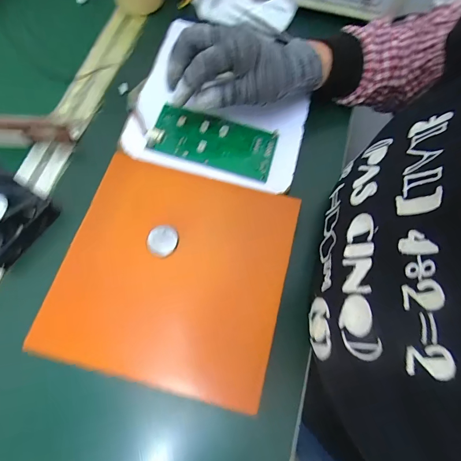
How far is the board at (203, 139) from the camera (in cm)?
36.0
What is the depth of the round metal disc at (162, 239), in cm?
31.3
